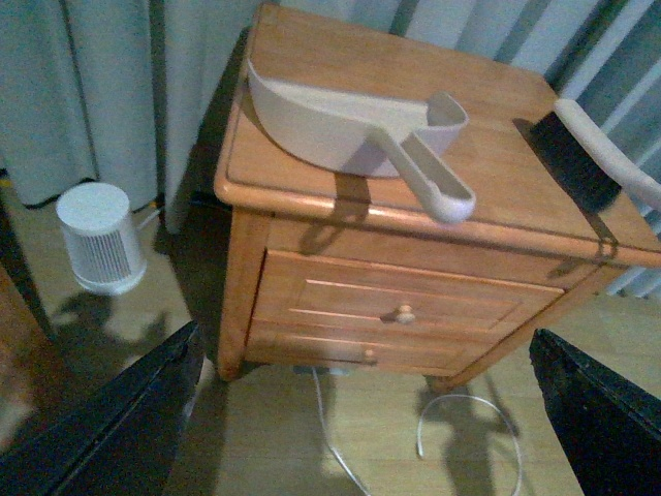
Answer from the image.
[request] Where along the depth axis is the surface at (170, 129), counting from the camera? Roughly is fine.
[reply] Its depth is about 69 centimeters.
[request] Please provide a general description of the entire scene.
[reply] A wooden cabinet with drawers stands on the floor in front of pale curtains, with a light-coloured dustpan and a brush with dark bristles resting on its top. A white cylindrical appliance stands on the floor to the left, and white cables lie on the floor. Dark gripper fingers are visible at the lower corners of the view.
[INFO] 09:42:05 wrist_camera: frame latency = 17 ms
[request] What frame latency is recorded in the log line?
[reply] 17 ms
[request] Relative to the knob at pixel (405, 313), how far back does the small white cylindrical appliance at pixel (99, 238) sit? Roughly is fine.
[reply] The small white cylindrical appliance at pixel (99, 238) sits 15 centimeters further back.
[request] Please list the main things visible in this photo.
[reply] The photo shows a wooden cabinet with drawers, a dustpan, a brush, a white cylindrical appliance, white cables and curtains.
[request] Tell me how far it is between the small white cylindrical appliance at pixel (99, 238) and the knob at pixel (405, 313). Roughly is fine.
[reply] They're about 49 centimeters apart.
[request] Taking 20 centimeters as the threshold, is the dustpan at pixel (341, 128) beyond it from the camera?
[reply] Yes
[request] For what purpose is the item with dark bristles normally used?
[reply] It is normally used to sweep up dust and debris.
